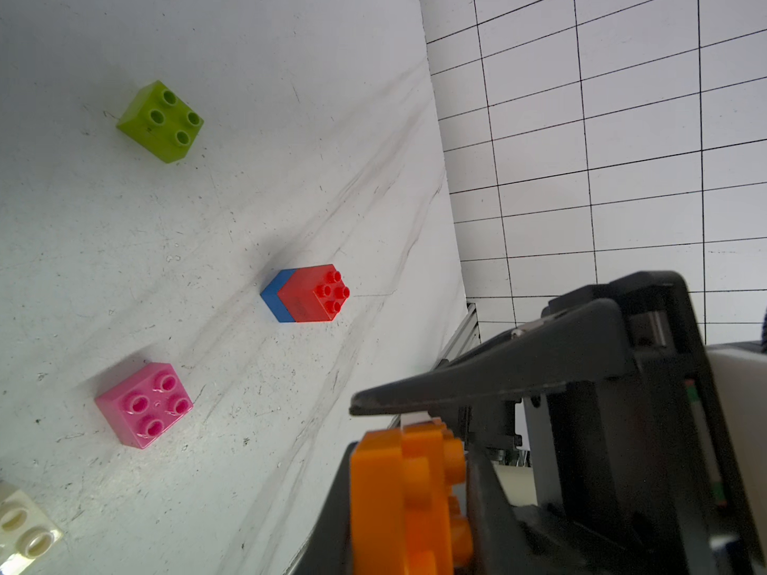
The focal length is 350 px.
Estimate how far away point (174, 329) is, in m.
0.233
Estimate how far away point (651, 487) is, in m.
0.099
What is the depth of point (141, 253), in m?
0.218
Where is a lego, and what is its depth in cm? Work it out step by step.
Position in the image: (148, 402)
Edge pixels: (129, 377), (164, 431)
Apparent size = sqrt((164 - 129)^2 + (431 - 377)^2) = 64 px
Physical size: about 3.5 cm
Depth = focal length * physical size / apparent size = 350 * 3.5 / 64 = 19.1 cm
